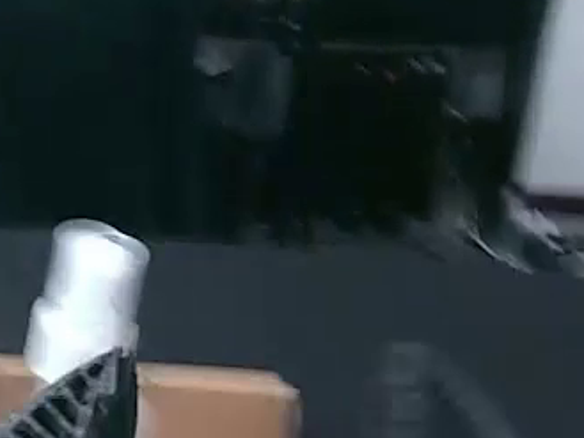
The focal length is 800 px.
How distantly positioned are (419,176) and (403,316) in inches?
37.38

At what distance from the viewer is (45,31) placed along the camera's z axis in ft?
1.873

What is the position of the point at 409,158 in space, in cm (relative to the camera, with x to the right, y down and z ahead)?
(18.1, -9.4, 128.6)

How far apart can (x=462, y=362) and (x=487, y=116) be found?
949 millimetres

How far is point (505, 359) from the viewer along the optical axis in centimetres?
35.2

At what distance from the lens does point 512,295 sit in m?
0.382

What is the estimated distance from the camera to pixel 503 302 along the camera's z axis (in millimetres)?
379

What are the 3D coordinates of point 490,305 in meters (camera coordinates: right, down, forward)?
(0.090, 0.040, 0.377)

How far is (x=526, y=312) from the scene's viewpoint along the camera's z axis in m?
0.373

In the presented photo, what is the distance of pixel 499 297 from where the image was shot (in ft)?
1.255

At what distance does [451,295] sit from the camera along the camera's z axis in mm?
383

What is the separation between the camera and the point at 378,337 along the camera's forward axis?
36.3 cm

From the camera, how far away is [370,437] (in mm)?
319

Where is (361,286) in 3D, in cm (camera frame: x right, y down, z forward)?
(3.3, 3.2, 39.0)

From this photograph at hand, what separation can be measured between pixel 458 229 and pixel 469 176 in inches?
3.35
